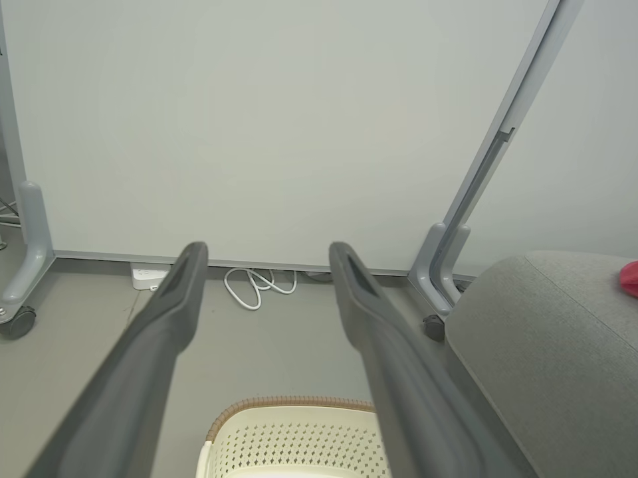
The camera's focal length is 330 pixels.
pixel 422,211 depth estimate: 85.2 centimeters.
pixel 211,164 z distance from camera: 64.8 centimeters.
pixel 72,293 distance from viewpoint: 67.2 centimeters.
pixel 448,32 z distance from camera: 62.7 centimeters.
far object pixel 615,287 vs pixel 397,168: Pixel 397,168.
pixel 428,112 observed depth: 70.8 centimeters.
